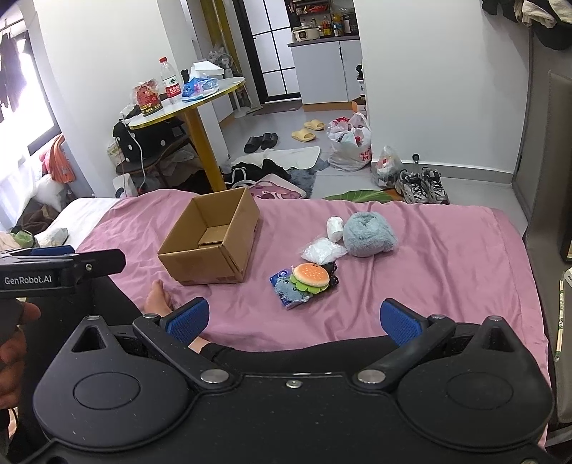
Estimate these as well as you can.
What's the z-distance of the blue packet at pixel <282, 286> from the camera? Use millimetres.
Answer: 393
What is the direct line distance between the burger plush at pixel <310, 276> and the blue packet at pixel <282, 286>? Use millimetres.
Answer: 45
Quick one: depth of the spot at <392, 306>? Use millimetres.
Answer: 117
